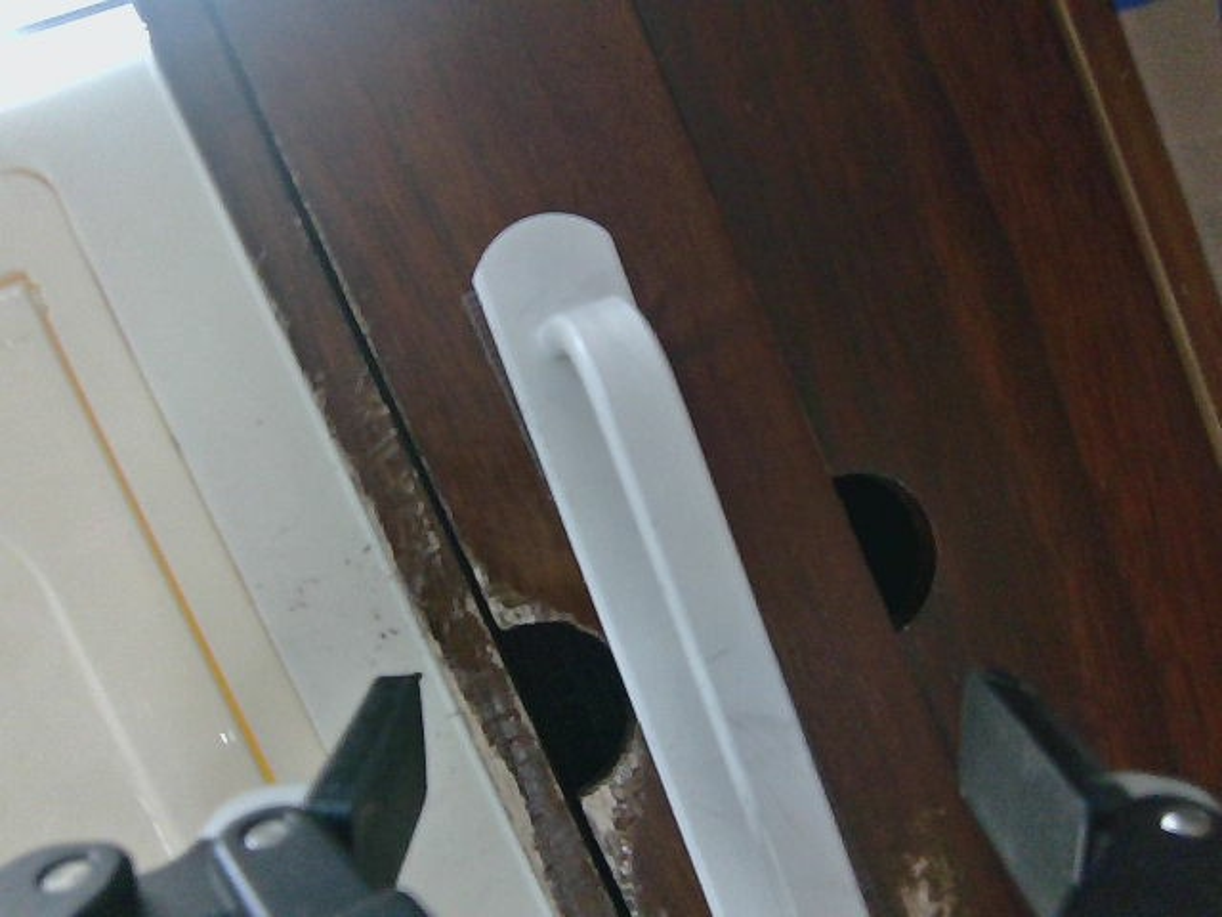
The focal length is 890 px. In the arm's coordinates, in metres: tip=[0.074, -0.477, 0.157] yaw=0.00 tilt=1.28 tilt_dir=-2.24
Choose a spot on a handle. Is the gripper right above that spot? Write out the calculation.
Handle: pixel (671, 631)
Spot straight below the gripper: (704, 665)
Error right in the image ≈ -0.010 m
Error up in the image ≈ -0.008 m, ignoring height (the point only appears above the landing spot because of the viewpoint)
Image right, in the arm's axes = (cos(yaw), sin(yaw)) = (cos(0.00), sin(0.00)) = (1.000, 0.000)
Image up, in the arm's axes = (-sin(yaw), cos(yaw)) = (0.000, 1.000)
Move = error right * image right + error up * image up = -0.010 * (1.000, 0.000) + (-0.008) * (0.000, 1.000) = (-0.010, -0.008) m
Target = tip + move = (0.074, -0.477) + (-0.010, -0.008) = (0.064, -0.485) m
Length of the move = sqrt((-0.010)^2 + (-0.008)^2) = 0.013 m
Lined up (within 0.02 m)? 0.013 < 0.02, so yes
